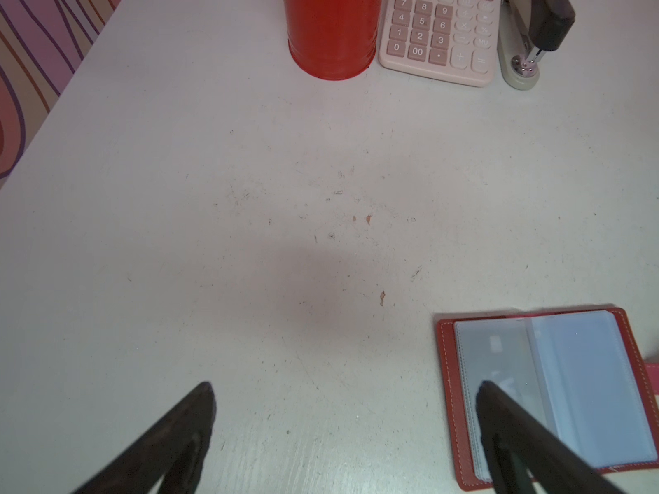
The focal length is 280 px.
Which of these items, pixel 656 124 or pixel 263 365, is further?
pixel 656 124

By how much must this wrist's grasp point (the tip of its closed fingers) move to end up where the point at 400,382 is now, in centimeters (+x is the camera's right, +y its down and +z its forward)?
(4.8, 4.4, 10.6)

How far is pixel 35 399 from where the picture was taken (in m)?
0.201

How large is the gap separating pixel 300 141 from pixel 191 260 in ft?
0.441

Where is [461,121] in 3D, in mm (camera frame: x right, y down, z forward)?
(132, -116, 265)

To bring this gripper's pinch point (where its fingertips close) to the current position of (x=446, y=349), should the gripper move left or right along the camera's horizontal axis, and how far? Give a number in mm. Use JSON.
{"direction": "right", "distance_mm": 82}

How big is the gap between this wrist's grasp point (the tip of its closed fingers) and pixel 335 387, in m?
0.115

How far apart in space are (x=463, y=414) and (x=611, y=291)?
0.537 feet

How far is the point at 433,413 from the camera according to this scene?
19.7 centimetres

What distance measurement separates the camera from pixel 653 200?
0.243 metres

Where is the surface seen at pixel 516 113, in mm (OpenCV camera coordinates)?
(191, -127, 268)

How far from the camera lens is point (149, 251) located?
0.750 ft

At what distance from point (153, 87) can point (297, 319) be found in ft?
0.816

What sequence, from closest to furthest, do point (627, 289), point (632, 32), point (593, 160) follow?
point (627, 289), point (593, 160), point (632, 32)

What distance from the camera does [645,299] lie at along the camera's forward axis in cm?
21.7

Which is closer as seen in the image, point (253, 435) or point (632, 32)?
point (253, 435)

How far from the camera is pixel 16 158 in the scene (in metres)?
0.294

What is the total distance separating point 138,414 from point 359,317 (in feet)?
0.538

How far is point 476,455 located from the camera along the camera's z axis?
18.5 centimetres

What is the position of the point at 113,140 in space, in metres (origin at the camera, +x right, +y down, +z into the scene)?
(-0.190, -0.088, 0.256)

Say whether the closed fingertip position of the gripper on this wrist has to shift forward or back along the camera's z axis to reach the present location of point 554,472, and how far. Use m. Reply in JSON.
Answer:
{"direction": "back", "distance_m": 0.036}

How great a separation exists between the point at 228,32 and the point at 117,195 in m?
0.191

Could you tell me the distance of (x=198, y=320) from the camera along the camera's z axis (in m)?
0.214

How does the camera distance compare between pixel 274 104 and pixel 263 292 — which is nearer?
pixel 263 292

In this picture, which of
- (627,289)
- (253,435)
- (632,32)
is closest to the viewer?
(253,435)

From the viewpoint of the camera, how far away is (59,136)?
0.843ft

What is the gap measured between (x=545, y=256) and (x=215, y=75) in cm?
34.4
